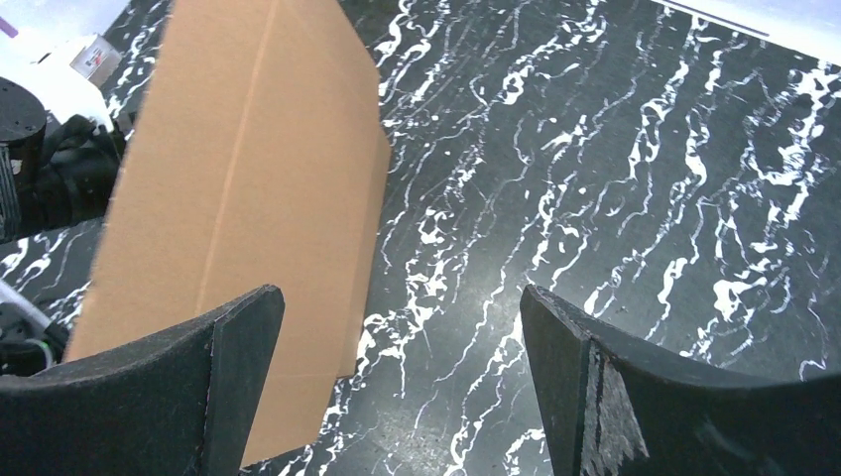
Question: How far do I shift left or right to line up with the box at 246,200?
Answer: 10.0 centimetres left

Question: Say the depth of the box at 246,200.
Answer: Around 26.9 centimetres

